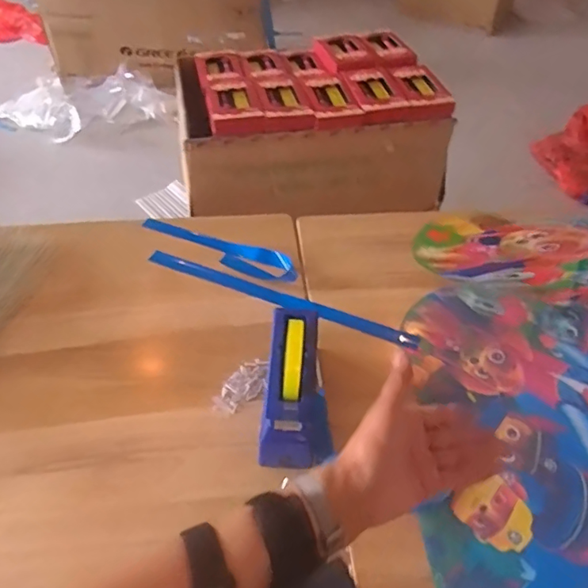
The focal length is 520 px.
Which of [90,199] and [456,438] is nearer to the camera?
[456,438]

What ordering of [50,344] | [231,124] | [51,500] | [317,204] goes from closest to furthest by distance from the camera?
[51,500] → [50,344] → [231,124] → [317,204]

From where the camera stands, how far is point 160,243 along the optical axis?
3.261 ft

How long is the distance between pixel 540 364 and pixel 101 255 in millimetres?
792

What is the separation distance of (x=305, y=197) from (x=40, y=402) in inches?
27.59

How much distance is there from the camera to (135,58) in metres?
2.541

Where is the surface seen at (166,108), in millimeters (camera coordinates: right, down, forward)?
(-592, -859, 2388)

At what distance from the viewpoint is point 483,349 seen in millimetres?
841

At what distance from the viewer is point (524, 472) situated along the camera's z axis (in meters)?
0.700

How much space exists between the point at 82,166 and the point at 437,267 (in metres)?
1.941

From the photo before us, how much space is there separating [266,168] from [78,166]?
1.398 m

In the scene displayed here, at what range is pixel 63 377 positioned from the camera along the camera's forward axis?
0.800 metres

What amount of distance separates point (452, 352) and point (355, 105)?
0.575 m

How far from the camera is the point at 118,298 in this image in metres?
0.909

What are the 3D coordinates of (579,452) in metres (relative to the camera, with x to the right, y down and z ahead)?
(0.399, 0.222, 0.721)

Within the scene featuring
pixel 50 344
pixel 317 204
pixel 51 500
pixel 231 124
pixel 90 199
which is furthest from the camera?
pixel 90 199

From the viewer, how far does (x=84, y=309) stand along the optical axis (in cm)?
88.6

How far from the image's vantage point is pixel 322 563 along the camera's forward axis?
34.9 centimetres

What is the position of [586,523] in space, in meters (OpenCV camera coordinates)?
(0.370, 0.290, 0.652)

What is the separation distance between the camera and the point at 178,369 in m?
0.820

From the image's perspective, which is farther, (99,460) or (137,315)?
(137,315)

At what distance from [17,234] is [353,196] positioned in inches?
27.47

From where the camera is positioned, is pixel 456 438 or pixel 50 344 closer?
pixel 456 438
